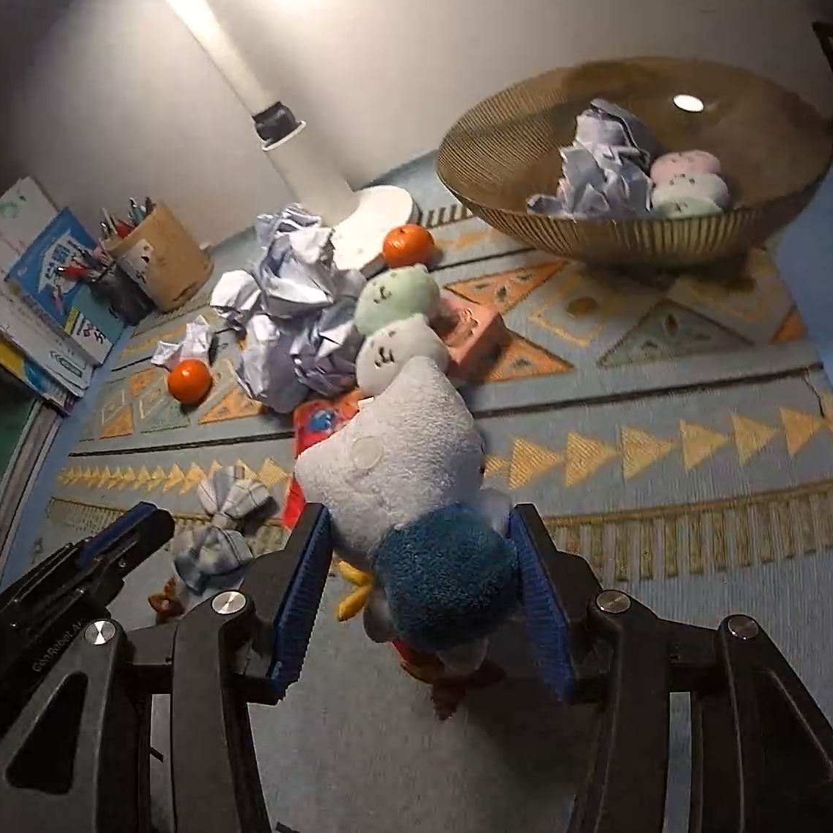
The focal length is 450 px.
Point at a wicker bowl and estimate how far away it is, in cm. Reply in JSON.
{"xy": [746, 132], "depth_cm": 21.6}
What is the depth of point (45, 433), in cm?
49.7
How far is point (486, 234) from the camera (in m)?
0.321
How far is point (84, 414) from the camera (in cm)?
48.9
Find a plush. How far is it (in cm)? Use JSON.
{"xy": [395, 294], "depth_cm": 23.6}
